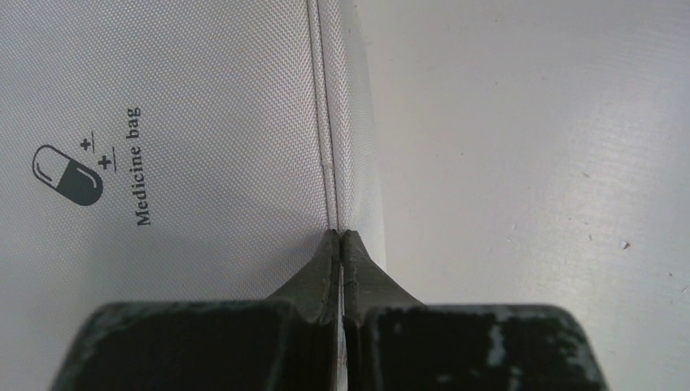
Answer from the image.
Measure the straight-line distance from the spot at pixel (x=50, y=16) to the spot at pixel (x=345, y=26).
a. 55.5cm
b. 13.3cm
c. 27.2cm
b
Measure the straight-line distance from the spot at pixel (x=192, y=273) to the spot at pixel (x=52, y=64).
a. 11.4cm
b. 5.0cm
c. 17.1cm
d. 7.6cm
a
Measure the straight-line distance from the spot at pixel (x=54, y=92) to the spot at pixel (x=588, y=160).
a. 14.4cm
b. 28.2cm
b
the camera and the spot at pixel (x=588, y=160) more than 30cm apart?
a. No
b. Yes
a
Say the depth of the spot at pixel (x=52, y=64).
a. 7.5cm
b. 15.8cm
b
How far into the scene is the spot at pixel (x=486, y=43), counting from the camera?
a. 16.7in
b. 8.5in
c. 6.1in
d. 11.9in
b
